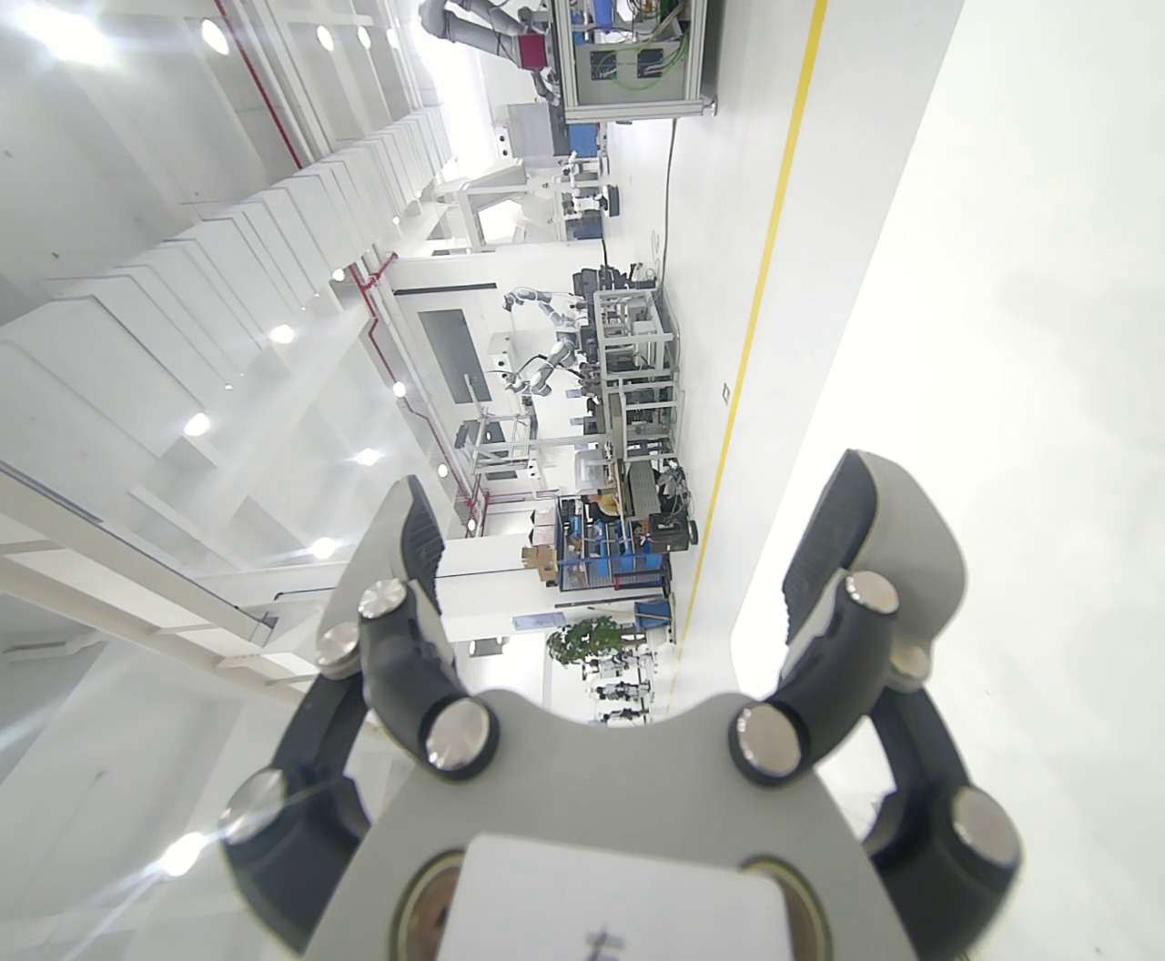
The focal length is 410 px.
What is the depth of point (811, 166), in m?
1.569
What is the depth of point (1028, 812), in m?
0.226
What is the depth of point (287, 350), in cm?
497.1
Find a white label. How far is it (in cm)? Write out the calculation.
Position in the image: (528, 899)
Edge pixels: (454, 897), (782, 897)
Size in pixels = 782 - 454 = 328 px
True size: about 3.6 cm
Distance from the camera = focal length * true size / size in pixels = 410 * 3.6 / 328 = 4.5 cm
